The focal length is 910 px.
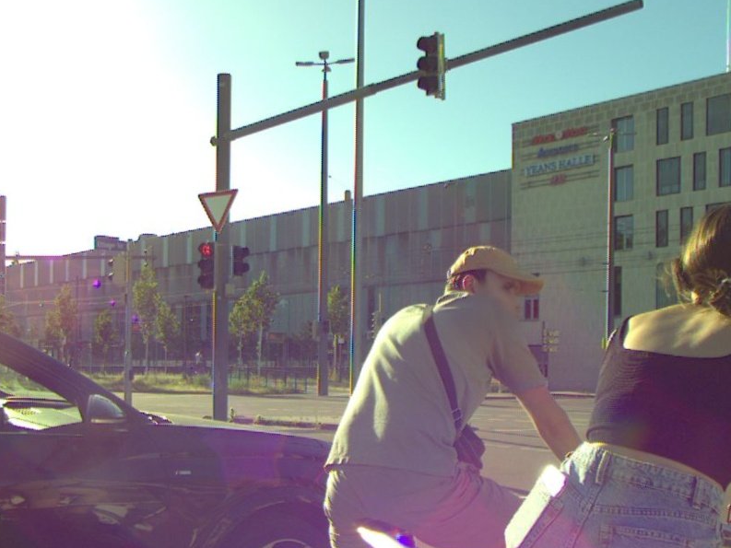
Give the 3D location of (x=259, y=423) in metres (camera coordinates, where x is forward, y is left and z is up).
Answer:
(4.64, 0.55, -0.74)

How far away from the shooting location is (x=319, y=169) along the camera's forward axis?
41648 mm

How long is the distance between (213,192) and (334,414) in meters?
14.0

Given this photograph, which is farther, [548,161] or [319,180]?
[548,161]

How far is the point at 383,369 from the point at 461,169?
80393 millimetres

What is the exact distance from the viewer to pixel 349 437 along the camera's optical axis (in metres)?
2.54

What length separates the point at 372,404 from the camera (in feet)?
8.38

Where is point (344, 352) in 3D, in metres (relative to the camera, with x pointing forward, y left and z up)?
(2.70, 0.07, -0.22)

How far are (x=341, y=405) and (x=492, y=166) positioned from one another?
7893cm

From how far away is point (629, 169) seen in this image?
72.1m

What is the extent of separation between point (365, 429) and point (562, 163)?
7506 cm

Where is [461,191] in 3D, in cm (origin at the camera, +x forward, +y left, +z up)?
(8222, -775, 674)

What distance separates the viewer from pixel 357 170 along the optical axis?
20408 mm

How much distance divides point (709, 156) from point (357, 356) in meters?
70.1

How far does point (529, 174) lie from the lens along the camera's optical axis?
77.4 m

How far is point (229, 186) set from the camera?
16153mm

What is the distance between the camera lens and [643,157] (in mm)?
71490

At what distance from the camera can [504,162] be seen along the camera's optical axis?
79.5 m

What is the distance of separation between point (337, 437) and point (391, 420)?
16cm
